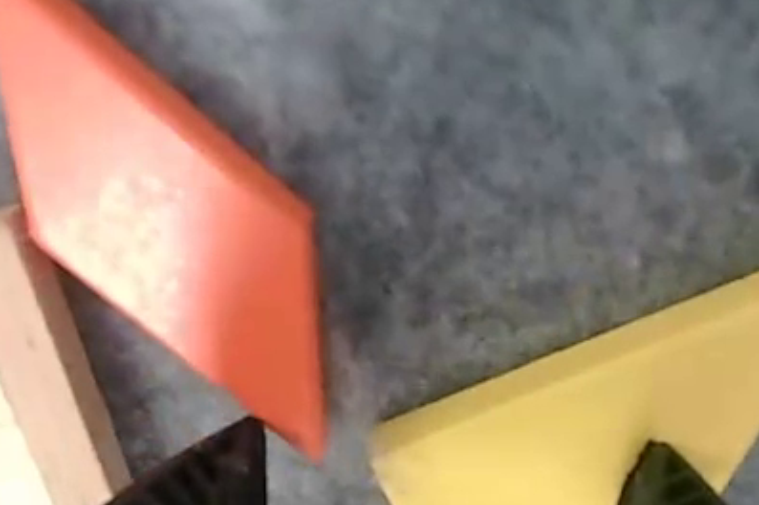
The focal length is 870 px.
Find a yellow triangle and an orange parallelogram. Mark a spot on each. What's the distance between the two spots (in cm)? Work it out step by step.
Yellow triangle: at (593, 454), depth ≈ 12.4 cm
Orange parallelogram: at (165, 220), depth ≈ 10.8 cm
Gap across the image ≈ 6.7 cm
Depth gap = 12.4 - 10.8 = 1.6 cm
Straight-line distance = sqrt(gap across the image^2 + depth gap^2) = sqrt(6.7^2 + 1.6^2) = 6.9 cm
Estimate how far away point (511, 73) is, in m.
0.11
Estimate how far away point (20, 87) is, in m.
0.10
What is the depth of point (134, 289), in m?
0.11
